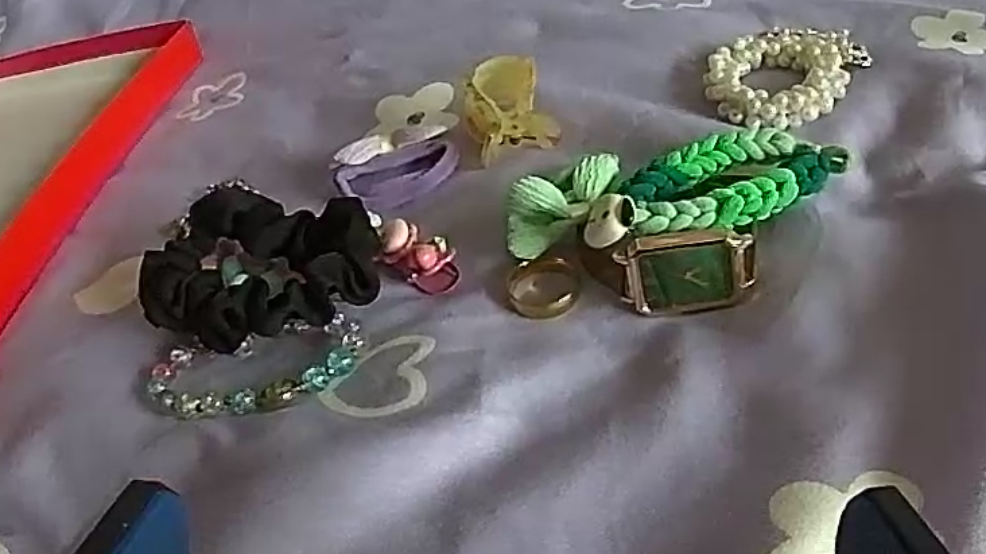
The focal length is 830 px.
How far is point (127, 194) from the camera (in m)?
0.367
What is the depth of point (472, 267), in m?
0.274
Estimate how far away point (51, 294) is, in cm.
31.3
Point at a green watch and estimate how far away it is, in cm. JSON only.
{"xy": [686, 271], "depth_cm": 23.7}
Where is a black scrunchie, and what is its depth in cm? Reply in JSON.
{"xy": [255, 275], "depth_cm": 25.5}
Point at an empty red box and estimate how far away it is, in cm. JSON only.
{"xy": [26, 260], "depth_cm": 32.2}
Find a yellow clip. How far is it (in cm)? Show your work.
Pixel: (507, 121)
Endpoints: (486, 59), (519, 146)
Size in the image = √((519 − 486)² + (146 − 59)²) = 93 px
Physical size ≈ 3.5 cm
Depth = focal length × physical size ÷ size in the image = 830 × 3.5 ÷ 93 = 31.2 cm
